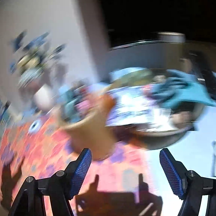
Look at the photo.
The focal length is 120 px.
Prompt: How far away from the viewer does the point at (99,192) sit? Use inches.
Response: approx. 7.3 in

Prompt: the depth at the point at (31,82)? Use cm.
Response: approx. 38.7 cm

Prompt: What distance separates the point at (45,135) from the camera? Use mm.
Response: approx. 375 mm

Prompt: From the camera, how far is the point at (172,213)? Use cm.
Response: approx. 11.2 cm

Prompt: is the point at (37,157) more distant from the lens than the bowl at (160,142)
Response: yep

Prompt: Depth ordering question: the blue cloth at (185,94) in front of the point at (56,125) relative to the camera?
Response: yep

